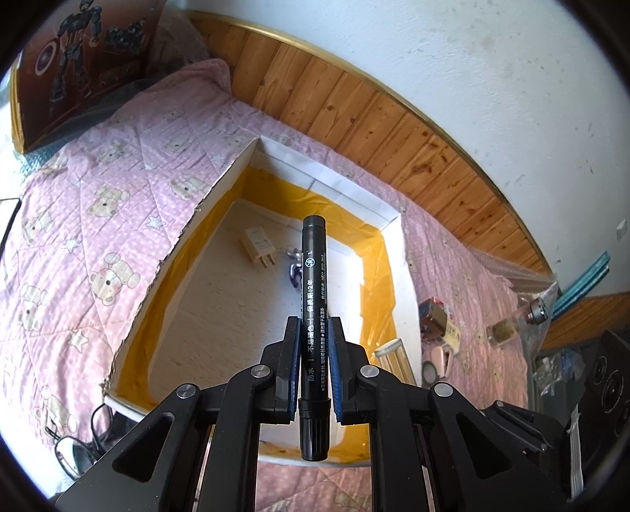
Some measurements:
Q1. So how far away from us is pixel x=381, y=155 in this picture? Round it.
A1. 24 inches

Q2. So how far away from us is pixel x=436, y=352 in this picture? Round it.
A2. 15 inches

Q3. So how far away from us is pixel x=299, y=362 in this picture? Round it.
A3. 4 inches

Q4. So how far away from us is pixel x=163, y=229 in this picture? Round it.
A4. 11 inches

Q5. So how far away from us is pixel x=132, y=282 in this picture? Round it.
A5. 9 inches

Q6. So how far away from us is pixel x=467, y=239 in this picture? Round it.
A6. 28 inches

